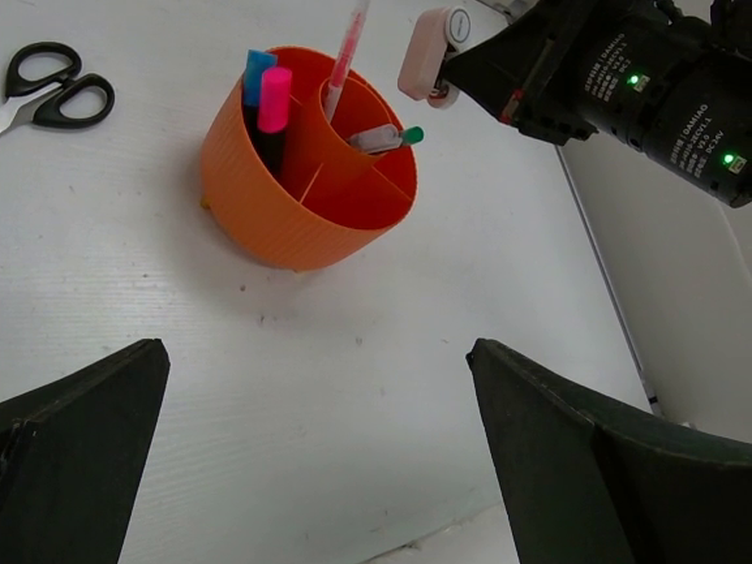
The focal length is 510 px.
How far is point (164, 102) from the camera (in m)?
0.396
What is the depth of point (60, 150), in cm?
33.6
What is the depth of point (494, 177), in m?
0.645
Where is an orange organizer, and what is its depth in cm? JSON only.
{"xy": [336, 198], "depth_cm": 37.8}
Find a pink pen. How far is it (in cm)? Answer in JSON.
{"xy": [359, 16], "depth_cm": 31.1}
